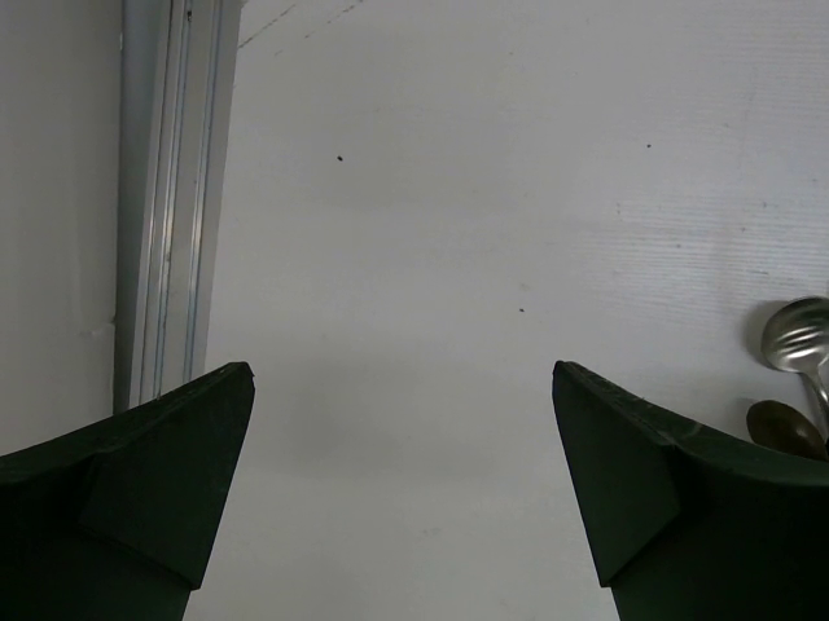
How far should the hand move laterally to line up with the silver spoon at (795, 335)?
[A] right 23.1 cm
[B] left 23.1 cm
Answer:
[A]
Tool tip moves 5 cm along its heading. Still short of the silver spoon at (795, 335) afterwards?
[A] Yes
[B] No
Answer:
[A]
